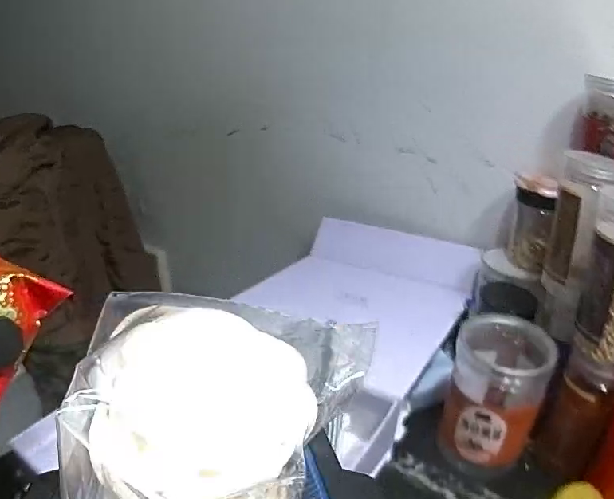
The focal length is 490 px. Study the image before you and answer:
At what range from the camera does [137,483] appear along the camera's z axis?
87mm

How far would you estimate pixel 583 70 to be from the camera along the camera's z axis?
0.424 metres

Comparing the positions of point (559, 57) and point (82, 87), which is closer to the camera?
point (559, 57)

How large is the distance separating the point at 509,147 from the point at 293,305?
0.979 ft

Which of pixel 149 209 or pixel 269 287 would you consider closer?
pixel 269 287

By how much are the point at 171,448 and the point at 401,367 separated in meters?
0.342

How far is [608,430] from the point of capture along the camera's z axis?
12.43 inches

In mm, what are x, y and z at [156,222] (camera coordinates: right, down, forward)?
(-313, -59, 997)

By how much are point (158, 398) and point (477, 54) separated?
0.520m

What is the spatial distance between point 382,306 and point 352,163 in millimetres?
222

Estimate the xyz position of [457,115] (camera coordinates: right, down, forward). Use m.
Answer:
(0.177, -0.154, 0.536)

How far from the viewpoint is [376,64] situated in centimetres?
57.7

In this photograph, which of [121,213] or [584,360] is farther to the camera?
[121,213]

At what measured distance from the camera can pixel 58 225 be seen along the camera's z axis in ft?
2.707

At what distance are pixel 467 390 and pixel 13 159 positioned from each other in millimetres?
812

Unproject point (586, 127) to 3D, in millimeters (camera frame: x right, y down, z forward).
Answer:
(274, -121, 411)

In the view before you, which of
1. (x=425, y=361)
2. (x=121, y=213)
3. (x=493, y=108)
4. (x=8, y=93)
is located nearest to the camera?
(x=425, y=361)

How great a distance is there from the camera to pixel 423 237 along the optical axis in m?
0.595

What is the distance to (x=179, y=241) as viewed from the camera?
964 mm

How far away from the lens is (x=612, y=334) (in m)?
0.307

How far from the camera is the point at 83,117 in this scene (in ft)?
3.473

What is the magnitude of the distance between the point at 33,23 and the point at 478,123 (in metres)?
1.176

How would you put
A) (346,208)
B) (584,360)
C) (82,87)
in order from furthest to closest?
1. (82,87)
2. (346,208)
3. (584,360)
